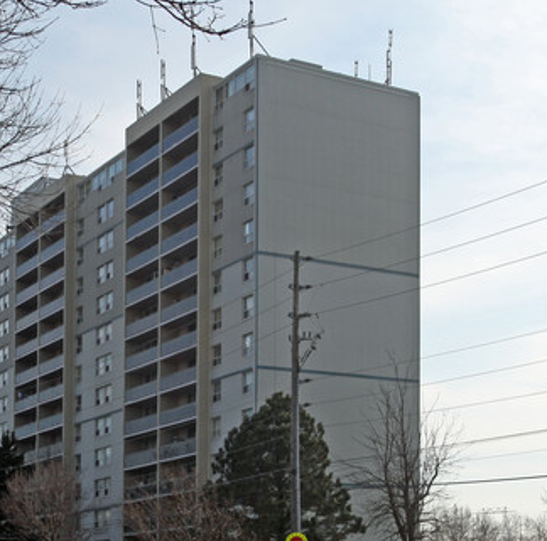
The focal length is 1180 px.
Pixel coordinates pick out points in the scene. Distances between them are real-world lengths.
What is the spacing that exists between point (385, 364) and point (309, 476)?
19.0 meters

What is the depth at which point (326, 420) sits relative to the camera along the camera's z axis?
68485 mm

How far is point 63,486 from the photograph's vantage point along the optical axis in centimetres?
6253

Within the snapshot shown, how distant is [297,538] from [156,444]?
133ft

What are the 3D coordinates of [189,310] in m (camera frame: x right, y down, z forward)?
(-5.18, 2.51, 72.96)

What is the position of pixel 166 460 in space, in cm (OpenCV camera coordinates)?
(-663, 1180, 7254)

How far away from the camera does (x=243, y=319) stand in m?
68.8

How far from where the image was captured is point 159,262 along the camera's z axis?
7763cm

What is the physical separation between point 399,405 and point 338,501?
1382 cm

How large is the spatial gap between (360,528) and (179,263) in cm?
2677

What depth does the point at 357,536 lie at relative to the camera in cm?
6819

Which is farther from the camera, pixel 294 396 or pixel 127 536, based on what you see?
pixel 127 536

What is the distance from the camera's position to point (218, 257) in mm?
72128

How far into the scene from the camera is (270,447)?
5349 centimetres

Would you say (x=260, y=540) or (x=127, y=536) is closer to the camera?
(x=260, y=540)

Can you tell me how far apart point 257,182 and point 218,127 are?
6.85 m

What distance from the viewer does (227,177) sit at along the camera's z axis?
71167 millimetres

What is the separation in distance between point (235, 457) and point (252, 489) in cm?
195

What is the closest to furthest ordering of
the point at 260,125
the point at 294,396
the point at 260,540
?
the point at 294,396 → the point at 260,540 → the point at 260,125

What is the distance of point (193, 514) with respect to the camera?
48.2 m

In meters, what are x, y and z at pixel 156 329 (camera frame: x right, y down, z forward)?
(-7.80, 3.92, 78.12)

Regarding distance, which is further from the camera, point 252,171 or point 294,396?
point 252,171

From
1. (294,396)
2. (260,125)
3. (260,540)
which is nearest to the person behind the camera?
(294,396)
